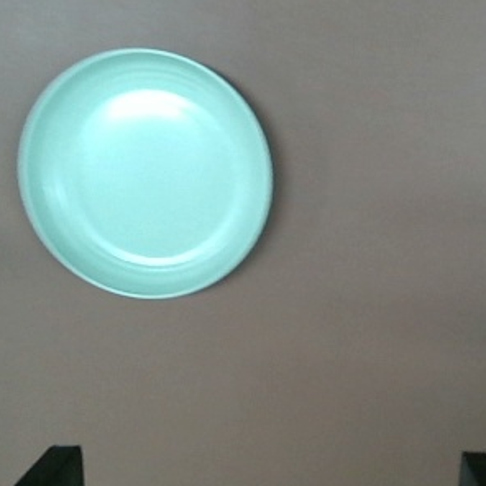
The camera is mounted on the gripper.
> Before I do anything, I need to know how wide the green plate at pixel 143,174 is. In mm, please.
Approx. 203 mm.
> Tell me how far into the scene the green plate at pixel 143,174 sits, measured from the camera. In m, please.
Approx. 0.527 m.
